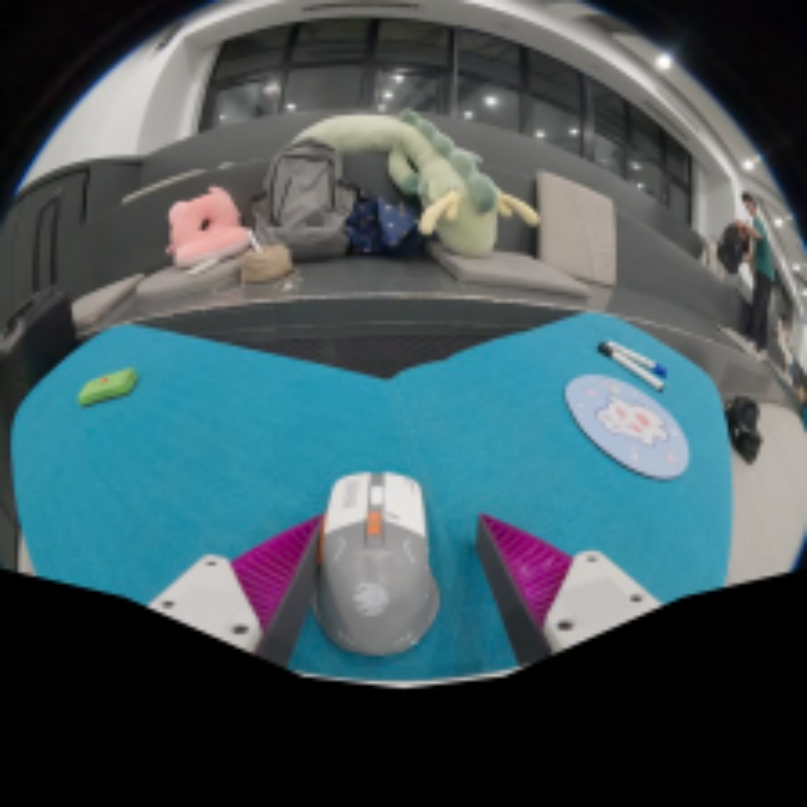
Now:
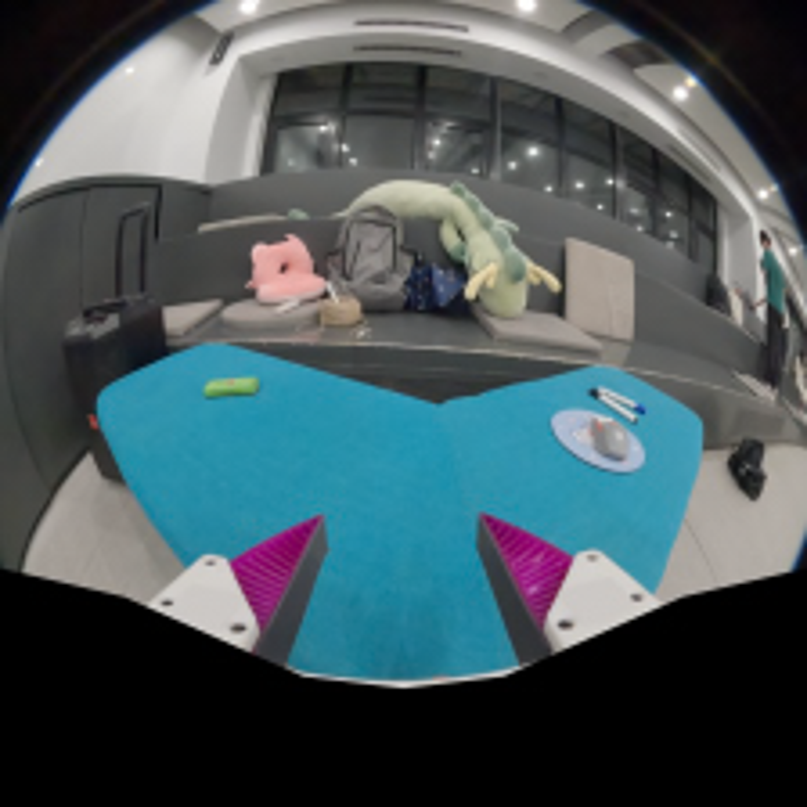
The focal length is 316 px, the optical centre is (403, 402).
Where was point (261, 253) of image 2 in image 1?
[178, 212]
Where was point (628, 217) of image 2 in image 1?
[598, 164]
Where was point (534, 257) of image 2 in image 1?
[504, 186]
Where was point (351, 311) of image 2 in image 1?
[277, 261]
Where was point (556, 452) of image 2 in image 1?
[584, 455]
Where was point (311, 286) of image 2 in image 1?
[233, 239]
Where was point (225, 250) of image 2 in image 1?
[147, 218]
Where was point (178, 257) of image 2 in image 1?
[102, 237]
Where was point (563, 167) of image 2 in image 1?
[526, 115]
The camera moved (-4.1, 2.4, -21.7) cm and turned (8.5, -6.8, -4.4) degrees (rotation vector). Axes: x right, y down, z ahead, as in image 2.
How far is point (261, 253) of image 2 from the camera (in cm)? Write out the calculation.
Same point in image 1: (178, 212)
Lens distortion: too large to triangulate
Depth by eye ≈ 108.5 cm
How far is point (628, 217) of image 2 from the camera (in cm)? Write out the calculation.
Same point in image 1: (598, 164)
Lens distortion: too large to triangulate
Depth by eye ≈ 225.2 cm
